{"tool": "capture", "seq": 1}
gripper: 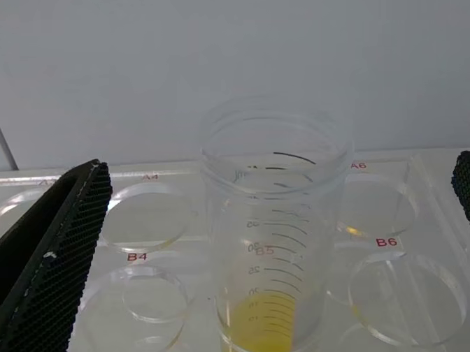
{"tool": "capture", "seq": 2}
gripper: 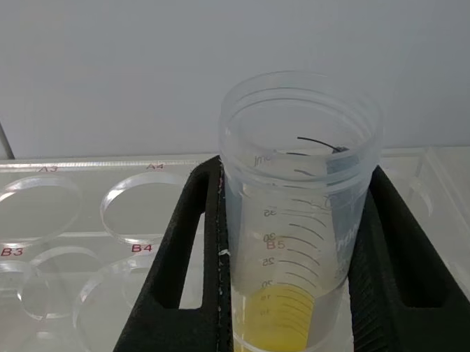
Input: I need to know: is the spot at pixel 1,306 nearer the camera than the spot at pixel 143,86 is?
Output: yep
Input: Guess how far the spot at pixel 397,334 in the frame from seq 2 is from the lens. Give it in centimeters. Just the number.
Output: 8.6
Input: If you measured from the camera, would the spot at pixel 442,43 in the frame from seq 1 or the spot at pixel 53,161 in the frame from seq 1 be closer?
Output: spot at pixel 442,43 in the frame from seq 1
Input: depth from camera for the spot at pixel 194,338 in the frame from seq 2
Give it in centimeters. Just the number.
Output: 8.8
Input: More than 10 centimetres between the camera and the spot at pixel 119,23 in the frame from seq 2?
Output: yep
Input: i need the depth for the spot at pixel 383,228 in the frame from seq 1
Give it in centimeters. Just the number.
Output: 23.1
